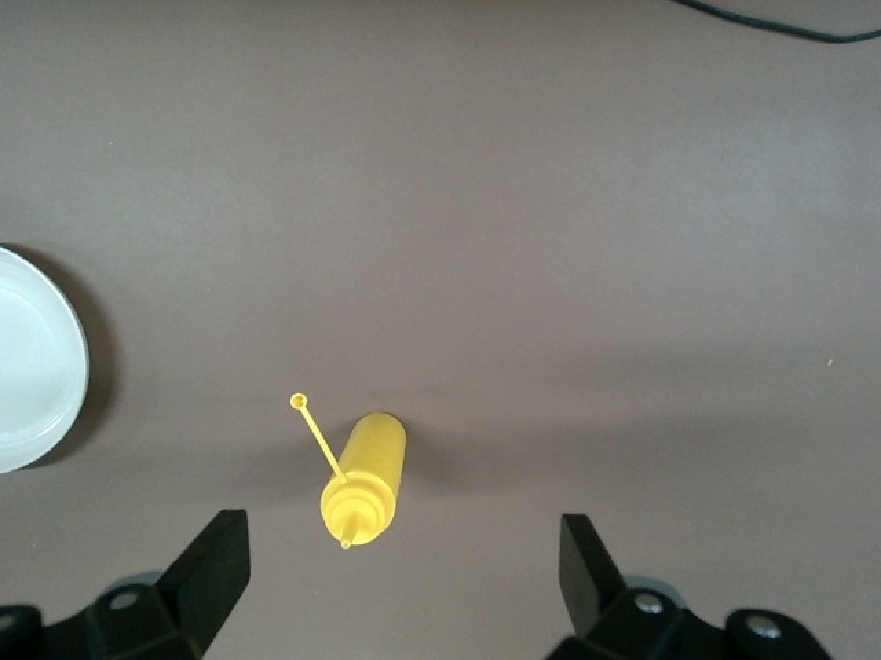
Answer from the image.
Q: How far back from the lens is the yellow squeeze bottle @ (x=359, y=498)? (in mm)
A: 326
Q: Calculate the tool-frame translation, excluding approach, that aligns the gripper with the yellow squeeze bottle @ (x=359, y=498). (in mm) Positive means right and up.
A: -39, -61
